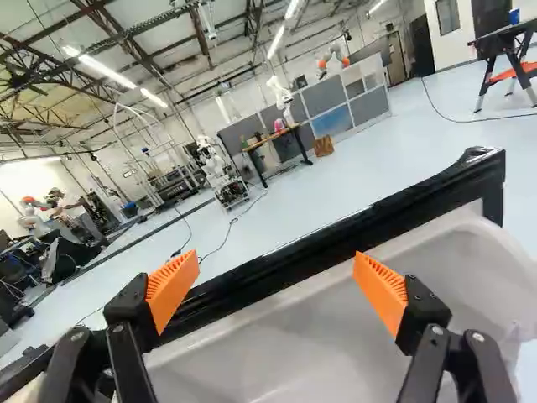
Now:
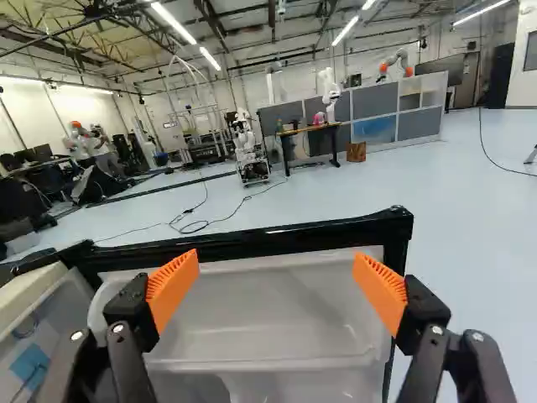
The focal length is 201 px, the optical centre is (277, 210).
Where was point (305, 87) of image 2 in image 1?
[255, 102]
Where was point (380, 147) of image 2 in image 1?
[342, 136]
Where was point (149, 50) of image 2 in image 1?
[89, 106]
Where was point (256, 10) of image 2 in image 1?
[186, 43]
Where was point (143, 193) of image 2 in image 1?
[121, 250]
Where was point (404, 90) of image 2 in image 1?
[347, 79]
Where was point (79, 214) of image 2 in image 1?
[56, 294]
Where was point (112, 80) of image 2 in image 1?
[57, 145]
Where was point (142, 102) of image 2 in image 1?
[94, 159]
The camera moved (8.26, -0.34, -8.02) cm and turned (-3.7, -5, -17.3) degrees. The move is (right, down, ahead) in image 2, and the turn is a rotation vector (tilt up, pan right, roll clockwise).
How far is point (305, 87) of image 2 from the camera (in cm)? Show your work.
Match in image 1: (255, 102)
Lens distortion: small
Corrected for the turn = (255, 102) rotated by (3.7, 5, 17.3) degrees = (308, 86)
Disparity in x = 308 - 305 = 3 px, too small to triangulate
Estimated depth ≈ 709.5 cm
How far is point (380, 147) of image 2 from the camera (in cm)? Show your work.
Match in image 1: (342, 136)
Lens distortion: small
Corrected for the turn = (342, 136) rotated by (3.7, 5, 17.3) degrees = (386, 145)
Disparity in x = 386 - 380 = 6 px, too small to triangulate
Estimated depth ≈ 392.1 cm
